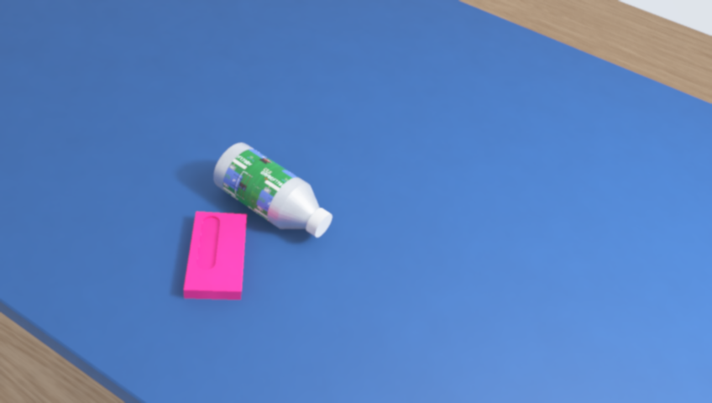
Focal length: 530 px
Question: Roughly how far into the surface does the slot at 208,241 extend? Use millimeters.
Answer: 4

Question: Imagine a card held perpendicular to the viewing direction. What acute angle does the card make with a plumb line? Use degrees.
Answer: 43

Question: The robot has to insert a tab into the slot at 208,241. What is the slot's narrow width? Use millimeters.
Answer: 19

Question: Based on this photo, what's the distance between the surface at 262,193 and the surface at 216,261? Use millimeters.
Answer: 89

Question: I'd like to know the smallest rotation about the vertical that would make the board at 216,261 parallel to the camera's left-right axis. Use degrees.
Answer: 84

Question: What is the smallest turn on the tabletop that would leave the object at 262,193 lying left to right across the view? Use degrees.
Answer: 35

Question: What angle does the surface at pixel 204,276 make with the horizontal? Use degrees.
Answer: 0

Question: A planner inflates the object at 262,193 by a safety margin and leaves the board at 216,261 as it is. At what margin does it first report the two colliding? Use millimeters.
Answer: 9

